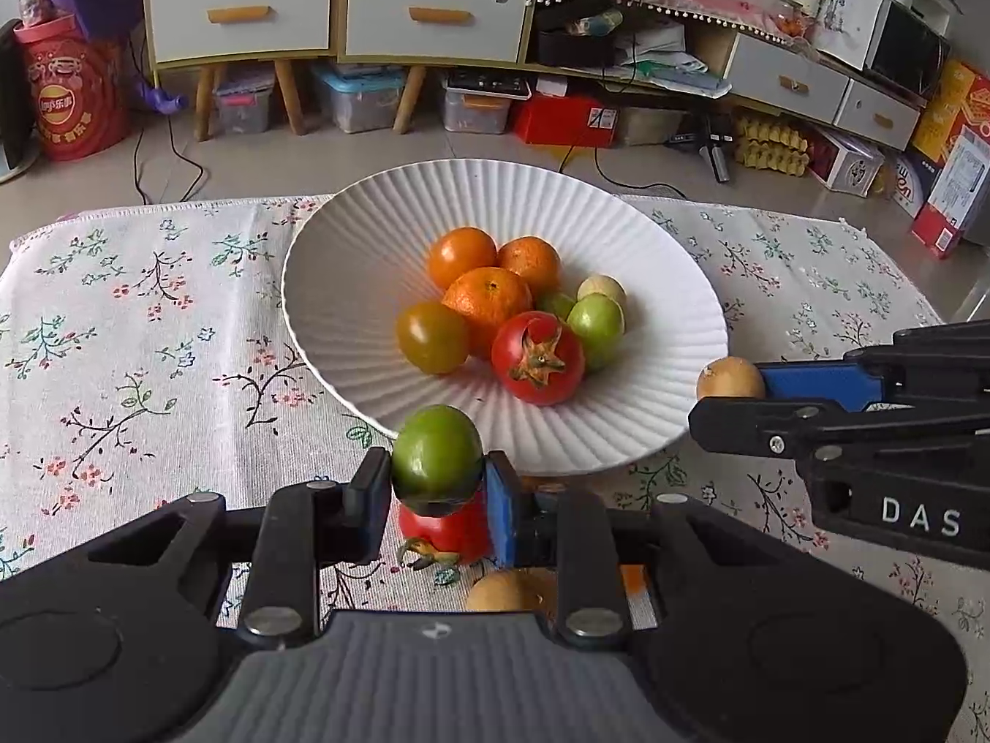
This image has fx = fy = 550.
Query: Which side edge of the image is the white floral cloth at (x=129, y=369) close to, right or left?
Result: left
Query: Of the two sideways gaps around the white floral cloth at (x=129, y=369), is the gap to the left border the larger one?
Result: no
